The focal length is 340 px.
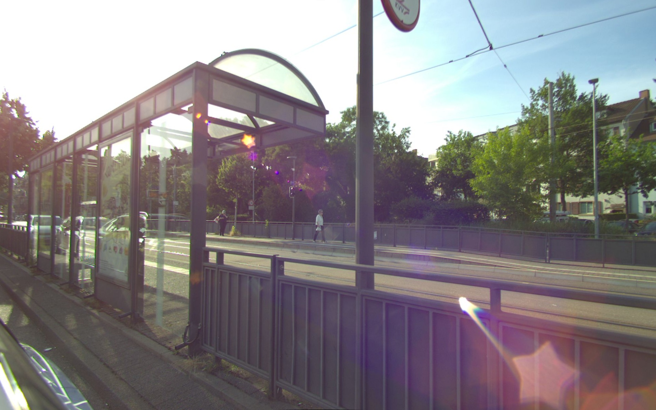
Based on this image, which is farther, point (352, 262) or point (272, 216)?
point (272, 216)

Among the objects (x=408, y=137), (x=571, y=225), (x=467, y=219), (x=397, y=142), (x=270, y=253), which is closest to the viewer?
(x=270, y=253)

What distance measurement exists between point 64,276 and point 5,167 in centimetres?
1062

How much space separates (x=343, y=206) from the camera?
111ft

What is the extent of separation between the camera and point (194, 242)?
67.7 feet

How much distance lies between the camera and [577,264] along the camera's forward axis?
10.7 metres

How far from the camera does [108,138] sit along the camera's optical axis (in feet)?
16.0

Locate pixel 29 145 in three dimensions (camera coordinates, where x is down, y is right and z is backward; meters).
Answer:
(-2.30, -11.86, -13.79)

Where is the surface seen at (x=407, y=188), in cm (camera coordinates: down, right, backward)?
(-142, 783, -3161)

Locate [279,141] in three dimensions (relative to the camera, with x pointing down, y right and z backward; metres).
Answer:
(-0.87, -0.62, -4.91)

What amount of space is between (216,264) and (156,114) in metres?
8.21

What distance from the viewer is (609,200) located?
133 ft

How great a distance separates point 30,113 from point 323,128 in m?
16.7

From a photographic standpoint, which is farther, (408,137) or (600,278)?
(408,137)

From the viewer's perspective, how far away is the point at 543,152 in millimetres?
21951

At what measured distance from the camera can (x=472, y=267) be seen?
32.9 ft

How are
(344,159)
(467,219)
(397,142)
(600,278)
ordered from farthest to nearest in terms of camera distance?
(397,142), (344,159), (467,219), (600,278)

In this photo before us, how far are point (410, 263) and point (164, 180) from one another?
926 cm

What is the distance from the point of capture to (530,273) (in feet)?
29.6

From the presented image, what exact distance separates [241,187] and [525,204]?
1797cm

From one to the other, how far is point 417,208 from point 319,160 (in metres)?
9.07

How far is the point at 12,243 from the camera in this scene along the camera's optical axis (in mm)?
9967

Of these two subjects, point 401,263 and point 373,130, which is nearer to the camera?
point 373,130
